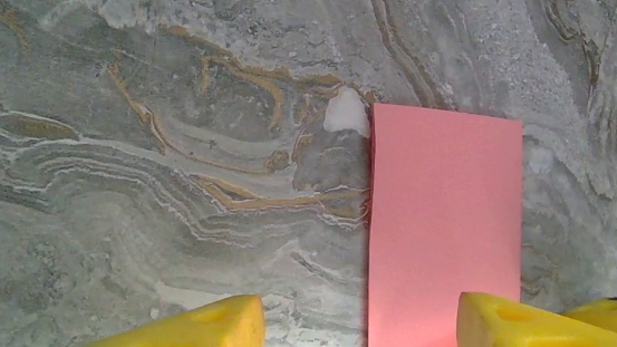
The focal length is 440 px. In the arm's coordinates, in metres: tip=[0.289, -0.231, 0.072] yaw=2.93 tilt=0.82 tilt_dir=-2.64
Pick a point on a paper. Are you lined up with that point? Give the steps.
Paper: at (442, 231)
Going straight down, the gripper lands at: (245, 272)
Gap right in the image ≈ 0.089 m
Gap up in the image ≈ 0.007 m
Image right, in the arm's axes = (cos(yaw), sin(yaw)) = (cos(2.93), sin(2.93)) = (-0.978, 0.210)
Image up, in the arm's axes = (-sin(yaw), cos(yaw)) = (-0.210, -0.978)
Move = gap right × image right + gap up × image up = 0.089 × (-0.978, 0.210) + 0.007 × (-0.210, -0.978) = (-0.089, 0.012) m
Target = tip + move = (0.289, -0.231) + (-0.089, 0.012) = (0.200, -0.219) m
Length of the move = √((-0.089)² + 0.012²) = 0.090 m
Lined up (within 0.02 m)? 0.090 ≥ 0.02, so no
